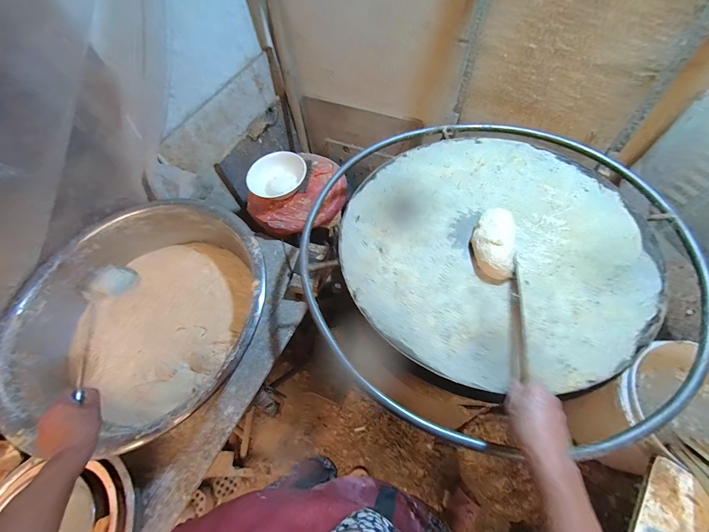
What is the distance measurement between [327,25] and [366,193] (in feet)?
2.252

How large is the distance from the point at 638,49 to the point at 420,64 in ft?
1.805

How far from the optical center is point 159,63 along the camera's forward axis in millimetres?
769

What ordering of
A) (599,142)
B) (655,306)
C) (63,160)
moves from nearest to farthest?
(655,306) → (63,160) → (599,142)

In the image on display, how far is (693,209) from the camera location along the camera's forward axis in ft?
2.453

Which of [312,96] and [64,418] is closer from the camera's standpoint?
[64,418]

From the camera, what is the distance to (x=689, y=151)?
0.741m

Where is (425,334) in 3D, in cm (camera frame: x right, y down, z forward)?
(13.1, 12.7, 56.0)

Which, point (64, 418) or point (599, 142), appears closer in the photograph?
point (64, 418)

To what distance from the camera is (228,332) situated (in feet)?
2.472

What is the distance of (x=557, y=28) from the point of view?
731 mm

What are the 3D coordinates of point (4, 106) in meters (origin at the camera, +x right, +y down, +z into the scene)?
(-0.680, -0.310, 0.587)

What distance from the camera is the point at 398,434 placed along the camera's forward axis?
4.012ft

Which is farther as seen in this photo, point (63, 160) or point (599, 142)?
point (599, 142)

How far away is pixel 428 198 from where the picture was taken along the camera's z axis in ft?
2.366

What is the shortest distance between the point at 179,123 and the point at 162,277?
0.456m

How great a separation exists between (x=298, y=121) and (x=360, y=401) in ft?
4.010

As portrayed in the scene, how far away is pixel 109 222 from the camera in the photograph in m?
0.827

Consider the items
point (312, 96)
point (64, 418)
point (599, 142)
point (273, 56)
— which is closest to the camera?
point (64, 418)

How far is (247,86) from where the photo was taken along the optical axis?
1.074m

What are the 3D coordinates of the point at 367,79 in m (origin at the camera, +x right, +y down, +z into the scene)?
(0.047, -0.688, 1.117)

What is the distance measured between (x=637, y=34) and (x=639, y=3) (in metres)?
0.057

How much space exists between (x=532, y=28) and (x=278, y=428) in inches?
62.10
